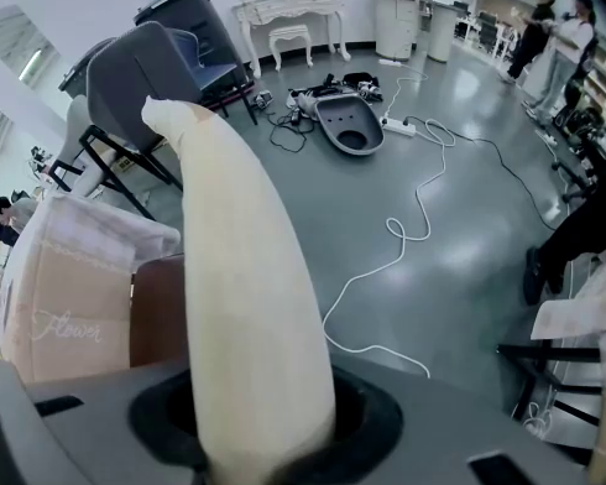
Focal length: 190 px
Checking: how far is the spot at (x=291, y=166) from my camera right now? Report lengths in cm. Format: JSON Answer: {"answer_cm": 96.6}
Camera-wise, the spot at (x=103, y=218) or the spot at (x=265, y=160), which is closer? Format: JSON Answer: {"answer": "spot at (x=103, y=218)"}
Could you tell me how far apart the spot at (x=105, y=168) and the spot at (x=171, y=234) really are? Report lengths in cm. Format: JSON Answer: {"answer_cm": 56.1}
